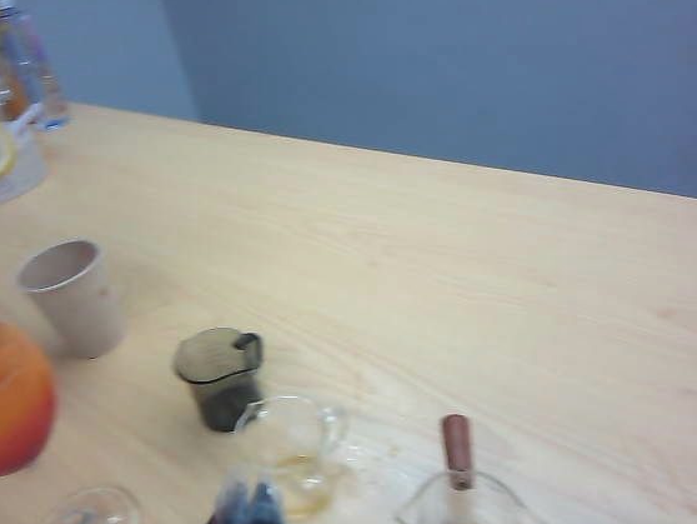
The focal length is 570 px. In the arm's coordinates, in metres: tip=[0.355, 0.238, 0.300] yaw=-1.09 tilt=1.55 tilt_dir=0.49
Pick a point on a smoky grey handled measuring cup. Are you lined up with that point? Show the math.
Smoky grey handled measuring cup: at (220, 373)
Where the gripper would land if it went straight down: below the image
Error right in the image ≈ -0.096 m
Error up in the image ≈ 0.268 m
Image right, in the arm's axes = (cos(yaw), sin(yaw)) = (cos(-1.09), sin(-1.09)) = (0.462, -0.887)
Image up, in the arm's axes = (-sin(yaw), cos(yaw)) = (0.887, 0.462)
Move = error right * image right + error up * image up = -0.096 * (0.462, -0.887) + 0.268 * (0.887, 0.462) = (0.193, 0.209) m
Goal = tip + move = (0.355, 0.238) + (0.193, 0.209) = (0.548, 0.447) m
Length of the move = sqrt(0.193^2 + 0.209^2) = 0.284 m
Lined up (within 0.02 m)? 0.284 >= 0.02, so no
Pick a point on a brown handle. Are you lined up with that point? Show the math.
Brown handle: at (457, 447)
Where the gripper would land if it went straight down: below the image
Error right in the image ≈ 0.068 m
Error up in the image ≈ 0.178 m
Image right, in the arm's axes = (cos(yaw), sin(yaw)) = (cos(-1.09), sin(-1.09)) = (0.462, -0.887)
Image up, in the arm's axes = (-sin(yaw), cos(yaw)) = (0.887, 0.462)
Move = error right * image right + error up * image up = 0.068 * (0.462, -0.887) + 0.178 * (0.887, 0.462) = (0.189, 0.022) m
Goal = tip + move = (0.355, 0.238) + (0.189, 0.022) = (0.544, 0.260) m
Length of the move = sqrt(0.189^2 + 0.022^2) = 0.190 m
Lined up (within 0.02 m)? 0.190 >= 0.02, so no
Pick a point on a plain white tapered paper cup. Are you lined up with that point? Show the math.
Plain white tapered paper cup: at (74, 295)
Where the gripper would land if it went straight down: below the image
Error right in the image ≈ -0.227 m
Error up in the image ≈ 0.339 m
Image right, in the arm's axes = (cos(yaw), sin(yaw)) = (cos(-1.09), sin(-1.09)) = (0.462, -0.887)
Image up, in the arm's axes = (-sin(yaw), cos(yaw)) = (0.887, 0.462)
Move = error right * image right + error up * image up = -0.227 * (0.462, -0.887) + 0.339 * (0.887, 0.462) = (0.196, 0.358) m
Goal = tip + move = (0.355, 0.238) + (0.196, 0.358) = (0.551, 0.596) m
Length of the move = sqrt(0.196^2 + 0.358^2) = 0.408 m
Lined up (within 0.02 m)? 0.408 >= 0.02, so no
